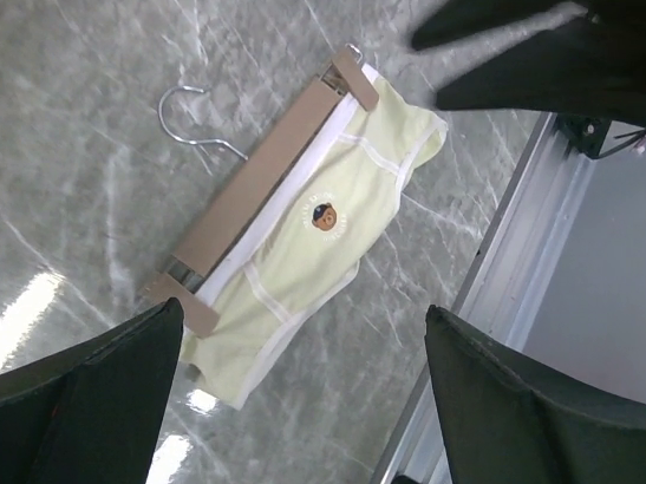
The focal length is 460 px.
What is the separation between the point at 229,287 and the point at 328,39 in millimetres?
235

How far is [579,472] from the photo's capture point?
5.9 centimetres

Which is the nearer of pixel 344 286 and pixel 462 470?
pixel 462 470

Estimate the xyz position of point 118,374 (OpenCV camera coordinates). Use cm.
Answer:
(-4.6, 3.0, 10.2)

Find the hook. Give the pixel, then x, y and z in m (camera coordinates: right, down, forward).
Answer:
(160, 115), at (-0.120, -0.094, 0.344)

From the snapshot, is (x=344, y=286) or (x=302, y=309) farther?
(x=344, y=286)

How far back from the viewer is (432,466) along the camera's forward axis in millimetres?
411

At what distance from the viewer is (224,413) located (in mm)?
340

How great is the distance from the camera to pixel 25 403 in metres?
0.071

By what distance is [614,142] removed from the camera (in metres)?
0.569

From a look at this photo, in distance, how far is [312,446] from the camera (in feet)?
1.201

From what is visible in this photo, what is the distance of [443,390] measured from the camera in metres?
0.127

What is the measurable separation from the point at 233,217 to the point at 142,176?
0.071 meters

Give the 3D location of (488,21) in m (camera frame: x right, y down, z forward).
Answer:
(0.063, -0.084, 0.178)

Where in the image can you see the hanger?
[255,175]

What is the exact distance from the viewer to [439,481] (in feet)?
1.352

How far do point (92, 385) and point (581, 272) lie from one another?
545 mm

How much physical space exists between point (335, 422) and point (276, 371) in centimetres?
6.9

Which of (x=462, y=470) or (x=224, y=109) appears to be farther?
(x=224, y=109)

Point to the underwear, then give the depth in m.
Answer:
(318, 240), 0.377 m
